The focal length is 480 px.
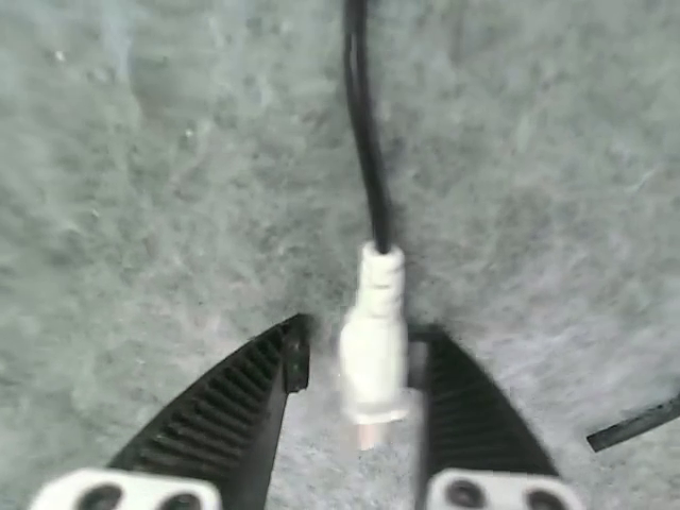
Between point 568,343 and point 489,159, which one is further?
point 568,343

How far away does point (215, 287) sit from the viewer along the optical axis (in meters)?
0.113

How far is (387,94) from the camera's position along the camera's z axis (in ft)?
0.289

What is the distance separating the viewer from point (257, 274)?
0.112m

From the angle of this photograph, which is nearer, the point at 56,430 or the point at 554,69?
the point at 554,69

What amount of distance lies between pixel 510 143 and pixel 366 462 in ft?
0.366

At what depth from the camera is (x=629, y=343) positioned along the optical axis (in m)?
0.127

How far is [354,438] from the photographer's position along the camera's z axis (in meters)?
0.149

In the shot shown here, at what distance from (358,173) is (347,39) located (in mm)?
25

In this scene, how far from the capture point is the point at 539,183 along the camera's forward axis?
99 millimetres

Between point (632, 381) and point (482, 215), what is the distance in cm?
7.5

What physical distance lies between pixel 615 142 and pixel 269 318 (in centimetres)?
8.5

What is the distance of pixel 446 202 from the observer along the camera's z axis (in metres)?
0.101

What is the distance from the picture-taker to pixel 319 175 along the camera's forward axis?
0.097 metres

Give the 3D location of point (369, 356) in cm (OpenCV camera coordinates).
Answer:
(0.4, 2.4, 11.5)

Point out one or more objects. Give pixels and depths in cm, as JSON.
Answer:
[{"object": "white two-prong plug", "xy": [374, 345], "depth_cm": 11.4}]

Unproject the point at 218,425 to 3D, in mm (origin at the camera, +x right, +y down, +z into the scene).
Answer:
(-25, 32, 90)
